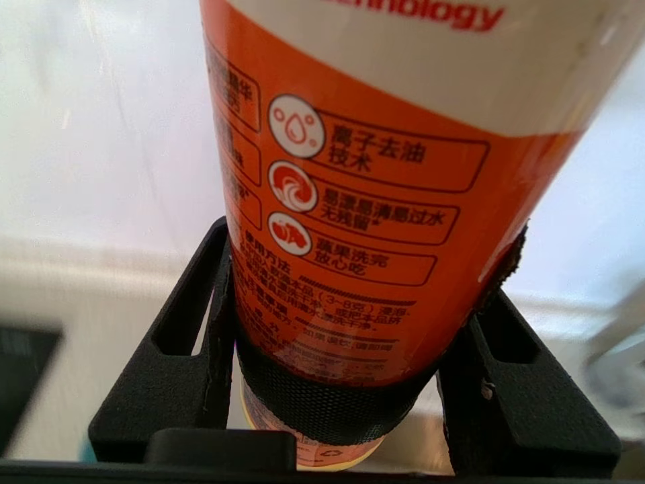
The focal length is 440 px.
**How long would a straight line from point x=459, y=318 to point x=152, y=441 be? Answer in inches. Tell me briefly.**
From point x=459, y=318 to point x=152, y=441 it is 1.9 inches.

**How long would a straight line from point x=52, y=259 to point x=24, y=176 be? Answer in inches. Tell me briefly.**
From point x=52, y=259 to point x=24, y=176 it is 4.3 inches.

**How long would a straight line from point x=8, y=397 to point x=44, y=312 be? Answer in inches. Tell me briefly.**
From point x=8, y=397 to point x=44, y=312 it is 3.1 inches.

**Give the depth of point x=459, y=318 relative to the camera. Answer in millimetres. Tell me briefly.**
The camera is separated from point x=459, y=318 by 69 millimetres.

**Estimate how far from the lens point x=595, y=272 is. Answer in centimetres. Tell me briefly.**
From where the picture was taken, point x=595, y=272 is about 35.5 centimetres away.

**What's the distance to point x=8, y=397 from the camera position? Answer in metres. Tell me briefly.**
Looking through the camera, point x=8, y=397 is about 0.350 metres away.

